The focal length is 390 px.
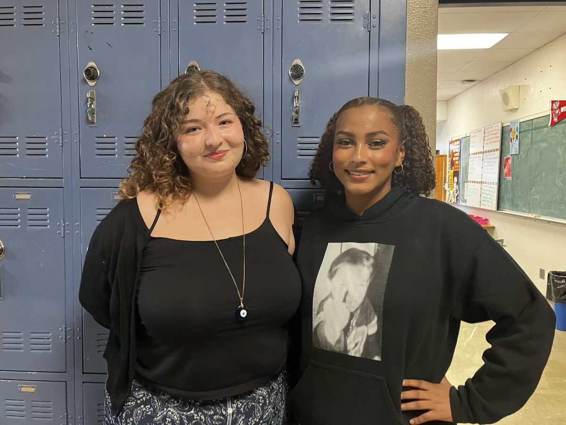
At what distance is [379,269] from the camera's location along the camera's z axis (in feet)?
3.69

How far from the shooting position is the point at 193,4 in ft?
5.53

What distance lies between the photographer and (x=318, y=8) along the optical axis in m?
1.66

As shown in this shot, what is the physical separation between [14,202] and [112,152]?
0.51m

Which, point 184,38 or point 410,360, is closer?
point 410,360

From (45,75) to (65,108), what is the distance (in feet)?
0.55

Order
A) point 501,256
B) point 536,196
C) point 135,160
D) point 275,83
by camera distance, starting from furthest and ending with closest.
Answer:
point 536,196 → point 275,83 → point 135,160 → point 501,256

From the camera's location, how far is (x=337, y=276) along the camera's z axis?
117cm

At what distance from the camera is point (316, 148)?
170 centimetres

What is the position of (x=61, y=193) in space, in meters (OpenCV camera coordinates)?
(-0.99, -0.09, 1.75)

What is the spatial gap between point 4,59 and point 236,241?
1.44m

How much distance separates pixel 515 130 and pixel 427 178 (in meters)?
4.29

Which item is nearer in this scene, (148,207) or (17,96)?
(148,207)

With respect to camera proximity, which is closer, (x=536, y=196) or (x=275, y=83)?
(x=275, y=83)

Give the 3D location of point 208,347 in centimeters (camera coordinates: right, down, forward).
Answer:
(-21, 38, 112)

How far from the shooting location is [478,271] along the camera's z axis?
1035 millimetres

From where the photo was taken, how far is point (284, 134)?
170 cm

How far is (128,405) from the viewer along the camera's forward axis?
118 cm

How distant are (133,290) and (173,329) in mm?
172

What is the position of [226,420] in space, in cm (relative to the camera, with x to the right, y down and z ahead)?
(-16, 60, 113)

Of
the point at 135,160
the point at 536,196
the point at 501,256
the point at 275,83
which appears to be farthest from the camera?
the point at 536,196

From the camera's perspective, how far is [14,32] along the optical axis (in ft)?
5.70

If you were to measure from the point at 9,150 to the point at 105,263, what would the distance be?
0.97 m
